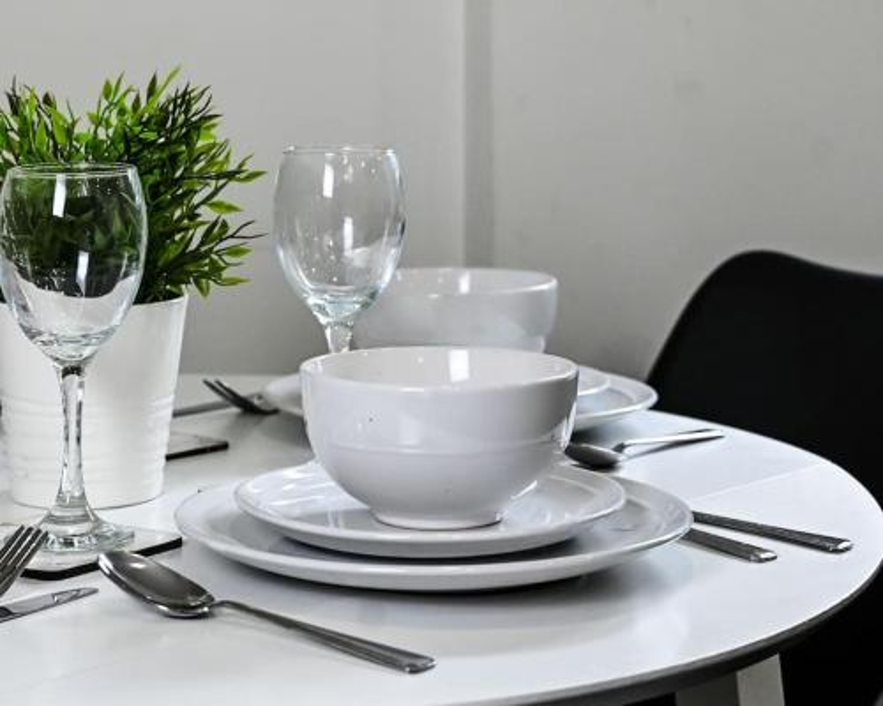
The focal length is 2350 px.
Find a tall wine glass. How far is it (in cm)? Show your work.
Position in the image: (338, 230)
Edge pixels: (338, 352), (339, 147)
Apparent size = √((339 - 338)² + (352 - 147)²) = 205 px
True size ≈ 12.9 cm
Depth = focal length · true size / apparent size = 2350 · 12.9 / 205 = 147.9 cm
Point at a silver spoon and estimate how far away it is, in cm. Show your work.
Position in the image: (205, 604)
Edge pixels: (99, 565), (431, 668)
Apparent size = √((431 - 99)² + (668 - 565)²) = 348 px
True size ≈ 17.4 cm
Depth = focal length · true size / apparent size = 2350 · 17.4 / 348 = 117.5 cm
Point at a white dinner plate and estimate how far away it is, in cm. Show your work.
Position in the image: (437, 574)
Edge pixels: (186, 535), (687, 528)
Apparent size = √((687 - 186)² + (535 - 528)²) = 501 px
True size ≈ 25.8 cm
Depth = focal length · true size / apparent size = 2350 · 25.8 / 501 = 121.0 cm
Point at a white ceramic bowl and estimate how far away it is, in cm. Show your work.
Position in the image: (438, 429)
Edge pixels: (308, 429), (569, 426)
Apparent size = √((569 - 308)² + (429 - 426)²) = 261 px
True size ≈ 13.4 cm
Depth = focal length · true size / apparent size = 2350 · 13.4 / 261 = 120.7 cm
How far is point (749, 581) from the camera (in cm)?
121.8
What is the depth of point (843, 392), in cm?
195.4
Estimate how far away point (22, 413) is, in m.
1.384
